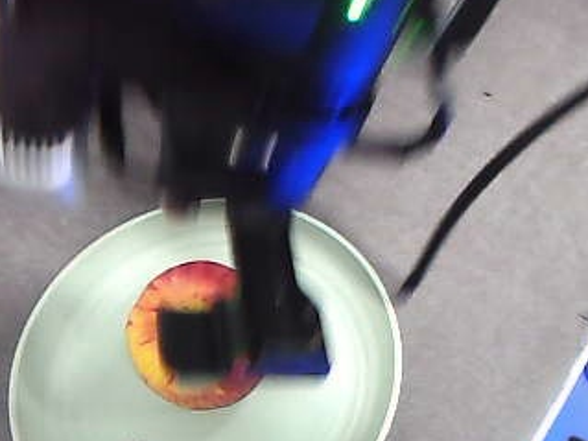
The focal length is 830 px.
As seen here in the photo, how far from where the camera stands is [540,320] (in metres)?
0.441

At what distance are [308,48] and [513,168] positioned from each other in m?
0.310

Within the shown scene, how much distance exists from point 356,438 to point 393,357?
4.5cm

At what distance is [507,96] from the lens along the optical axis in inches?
20.57

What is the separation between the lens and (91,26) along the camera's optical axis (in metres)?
0.198

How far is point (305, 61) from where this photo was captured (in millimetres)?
215

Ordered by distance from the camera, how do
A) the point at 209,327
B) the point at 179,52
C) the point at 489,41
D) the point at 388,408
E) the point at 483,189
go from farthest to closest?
the point at 489,41 → the point at 483,189 → the point at 388,408 → the point at 209,327 → the point at 179,52

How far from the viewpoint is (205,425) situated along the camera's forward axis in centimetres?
42.7

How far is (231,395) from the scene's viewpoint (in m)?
0.414

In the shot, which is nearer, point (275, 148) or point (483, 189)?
point (275, 148)

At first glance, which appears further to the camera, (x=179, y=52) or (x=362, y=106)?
(x=362, y=106)

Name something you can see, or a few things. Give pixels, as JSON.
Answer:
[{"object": "apple", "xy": [148, 342]}]

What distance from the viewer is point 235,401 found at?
16.73 inches

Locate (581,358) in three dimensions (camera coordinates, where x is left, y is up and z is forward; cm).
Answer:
(-15.2, -7.3, 42.9)

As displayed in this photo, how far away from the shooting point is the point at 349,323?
0.441 m

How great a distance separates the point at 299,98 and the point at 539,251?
27.7 centimetres

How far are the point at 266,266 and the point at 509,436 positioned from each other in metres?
0.183

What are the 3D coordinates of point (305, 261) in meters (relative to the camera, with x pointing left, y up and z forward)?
(-0.006, -0.022, 0.462)
